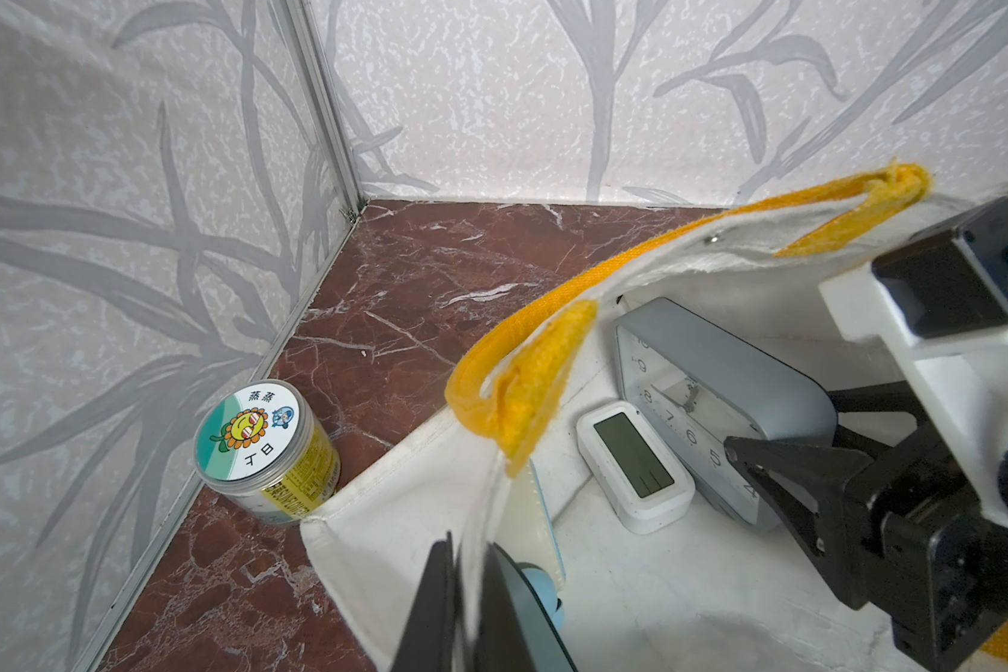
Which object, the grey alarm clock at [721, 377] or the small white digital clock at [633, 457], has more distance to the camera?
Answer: The small white digital clock is more distant.
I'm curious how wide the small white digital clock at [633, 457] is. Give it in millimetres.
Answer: Approximately 58 millimetres.
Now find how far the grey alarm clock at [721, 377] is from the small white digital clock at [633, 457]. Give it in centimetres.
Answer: 9.5 centimetres or so.
